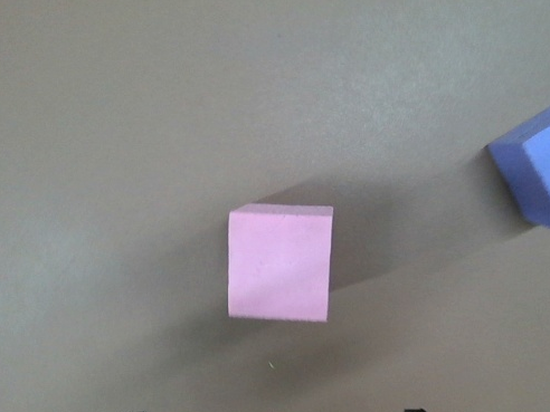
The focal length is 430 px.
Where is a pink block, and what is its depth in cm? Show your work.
Position in the image: (278, 242)
Edge pixels: (229, 259), (329, 264)
Span in the image = √((329 − 229)² + (264 − 259)²) = 100 px
Real span ≈ 5.7 cm
Depth = focal length × real span / span in the image = 430 × 5.7 / 100 = 24.5 cm
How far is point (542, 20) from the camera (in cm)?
26.3
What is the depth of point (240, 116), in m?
0.289
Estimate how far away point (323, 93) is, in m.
0.282
